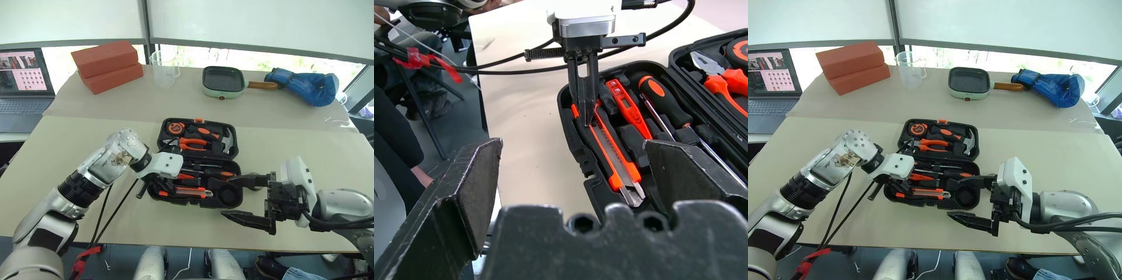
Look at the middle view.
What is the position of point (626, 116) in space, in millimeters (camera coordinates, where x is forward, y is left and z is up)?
(251, -73, 23)

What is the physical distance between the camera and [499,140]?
0.101 m

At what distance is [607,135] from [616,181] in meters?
0.054

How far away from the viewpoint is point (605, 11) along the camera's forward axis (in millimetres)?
184

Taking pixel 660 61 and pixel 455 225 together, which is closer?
pixel 455 225

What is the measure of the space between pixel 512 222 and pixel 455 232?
0.92 inches

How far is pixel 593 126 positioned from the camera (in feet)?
0.828

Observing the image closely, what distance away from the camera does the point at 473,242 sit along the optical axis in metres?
0.066

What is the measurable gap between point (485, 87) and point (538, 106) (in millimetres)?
108

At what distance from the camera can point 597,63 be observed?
227 mm

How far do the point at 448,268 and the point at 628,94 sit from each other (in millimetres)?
253

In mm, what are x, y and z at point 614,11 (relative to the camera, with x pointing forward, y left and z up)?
(187, -45, 104)

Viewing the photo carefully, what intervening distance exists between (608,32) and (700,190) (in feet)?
0.554

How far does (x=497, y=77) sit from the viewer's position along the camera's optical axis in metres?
0.380

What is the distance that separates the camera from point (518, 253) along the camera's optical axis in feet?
0.139

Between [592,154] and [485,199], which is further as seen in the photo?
[592,154]

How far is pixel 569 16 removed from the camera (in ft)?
0.613

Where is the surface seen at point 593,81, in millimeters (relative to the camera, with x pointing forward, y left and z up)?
(231, -35, 56)

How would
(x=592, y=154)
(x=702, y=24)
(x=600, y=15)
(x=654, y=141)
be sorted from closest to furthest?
(x=654, y=141) < (x=600, y=15) < (x=592, y=154) < (x=702, y=24)

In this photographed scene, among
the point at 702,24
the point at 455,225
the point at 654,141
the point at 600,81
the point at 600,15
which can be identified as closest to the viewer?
the point at 455,225

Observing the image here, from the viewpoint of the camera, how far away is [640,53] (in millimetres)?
352

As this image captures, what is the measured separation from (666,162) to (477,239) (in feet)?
0.227
